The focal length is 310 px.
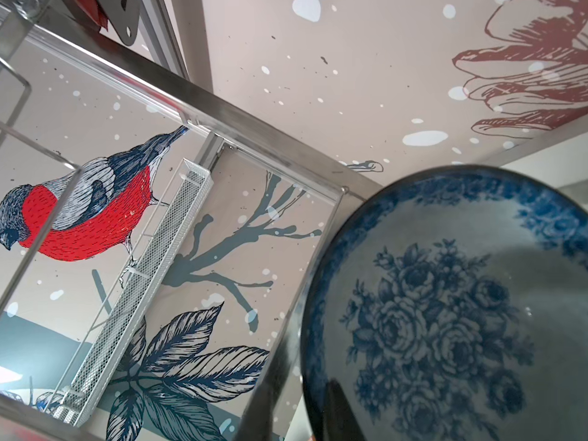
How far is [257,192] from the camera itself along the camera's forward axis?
0.661 m

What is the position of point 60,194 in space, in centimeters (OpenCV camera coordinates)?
(-45.8, -4.9, 61.1)

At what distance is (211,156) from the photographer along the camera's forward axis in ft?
2.063

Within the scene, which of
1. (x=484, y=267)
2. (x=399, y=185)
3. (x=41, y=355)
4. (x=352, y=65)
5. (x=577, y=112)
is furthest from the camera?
(x=41, y=355)

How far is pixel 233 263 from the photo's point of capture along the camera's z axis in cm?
63.7

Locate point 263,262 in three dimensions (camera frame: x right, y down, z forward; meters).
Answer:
(-0.063, 0.081, 0.644)

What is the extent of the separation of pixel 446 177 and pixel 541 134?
26.6 centimetres

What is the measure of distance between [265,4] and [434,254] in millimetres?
319

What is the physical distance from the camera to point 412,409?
0.430ft

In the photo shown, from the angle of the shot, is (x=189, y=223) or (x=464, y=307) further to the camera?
(x=189, y=223)

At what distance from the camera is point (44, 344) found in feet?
1.892

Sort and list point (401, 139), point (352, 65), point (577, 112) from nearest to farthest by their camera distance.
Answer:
point (577, 112)
point (352, 65)
point (401, 139)

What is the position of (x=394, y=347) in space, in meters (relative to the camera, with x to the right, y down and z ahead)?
(0.044, 0.052, 0.136)

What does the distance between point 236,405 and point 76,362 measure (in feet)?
1.011

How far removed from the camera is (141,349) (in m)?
0.596

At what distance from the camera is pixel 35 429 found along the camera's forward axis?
0.129 meters

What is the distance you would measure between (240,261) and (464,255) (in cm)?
53.7

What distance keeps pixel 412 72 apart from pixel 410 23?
2.10 inches

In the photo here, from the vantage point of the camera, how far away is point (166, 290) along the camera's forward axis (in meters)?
0.615

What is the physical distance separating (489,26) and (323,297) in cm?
26.2

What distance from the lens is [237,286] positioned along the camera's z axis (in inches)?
24.87

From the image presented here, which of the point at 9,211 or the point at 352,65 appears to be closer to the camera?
the point at 352,65

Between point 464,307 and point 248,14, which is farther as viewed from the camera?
point 248,14
